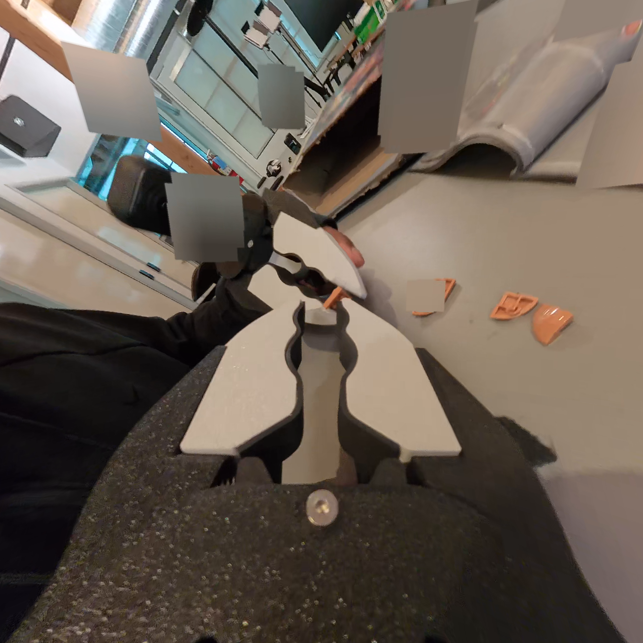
What's the extra depth of pixel x=278, y=27 beyond pixel x=142, y=395? I need it in cm. Answer in JSON. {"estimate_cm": 360}
Which of pixel x=471, y=241 and pixel x=274, y=53 is at the front, depth-wise? Answer in JSON. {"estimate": "pixel x=471, y=241"}
How far would I have to move to get from pixel x=471, y=241 to pixel x=639, y=529 in a straight line? I need it in cm. Answer in JSON. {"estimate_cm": 16}
Which one is more in the foreground, pixel x=11, y=527 or pixel x=639, y=529? Answer in JSON. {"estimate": "pixel x=639, y=529"}
What's the camera depth reading for pixel x=533, y=80? I need it in cm. Answer in JSON. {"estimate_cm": 17}
